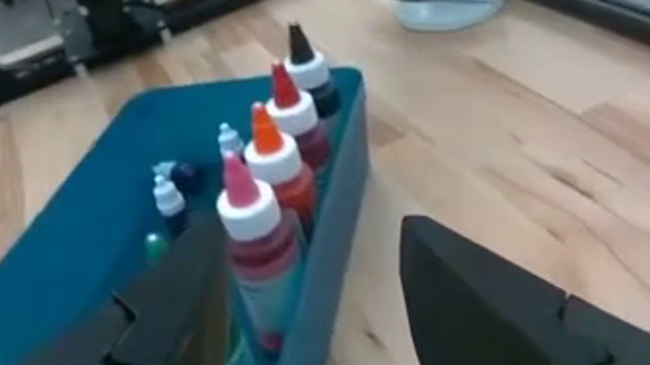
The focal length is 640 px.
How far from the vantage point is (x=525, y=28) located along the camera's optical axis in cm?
57.1

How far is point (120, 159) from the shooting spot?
1.487 feet

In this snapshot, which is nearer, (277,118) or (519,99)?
(277,118)

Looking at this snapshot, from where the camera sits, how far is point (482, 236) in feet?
1.268

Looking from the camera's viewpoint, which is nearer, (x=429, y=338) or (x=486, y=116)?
(x=429, y=338)

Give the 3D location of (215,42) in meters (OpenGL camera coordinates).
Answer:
(-0.126, 0.159, -0.706)

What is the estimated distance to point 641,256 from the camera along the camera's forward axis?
0.353 m

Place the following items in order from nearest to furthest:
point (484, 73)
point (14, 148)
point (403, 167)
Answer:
point (403, 167) → point (484, 73) → point (14, 148)

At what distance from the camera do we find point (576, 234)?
0.372m

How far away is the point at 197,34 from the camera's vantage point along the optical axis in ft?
2.426

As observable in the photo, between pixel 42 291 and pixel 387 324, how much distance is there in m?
0.200

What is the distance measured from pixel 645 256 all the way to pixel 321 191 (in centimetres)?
17.1

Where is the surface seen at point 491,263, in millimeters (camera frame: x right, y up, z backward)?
(22, -11, -88)

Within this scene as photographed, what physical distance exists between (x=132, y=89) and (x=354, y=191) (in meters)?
0.352

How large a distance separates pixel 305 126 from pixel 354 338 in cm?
11.6

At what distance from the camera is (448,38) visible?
58.6 cm

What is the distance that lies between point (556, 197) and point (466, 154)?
2.80 inches

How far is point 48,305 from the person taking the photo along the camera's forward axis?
14.45 inches

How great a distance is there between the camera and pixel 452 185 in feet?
1.399

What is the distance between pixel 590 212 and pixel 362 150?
139 millimetres

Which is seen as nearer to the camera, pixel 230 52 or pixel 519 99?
pixel 519 99

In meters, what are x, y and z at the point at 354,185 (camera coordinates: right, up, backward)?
(0.017, -0.001, -0.408)

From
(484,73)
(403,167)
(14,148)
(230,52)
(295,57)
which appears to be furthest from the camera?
(230,52)
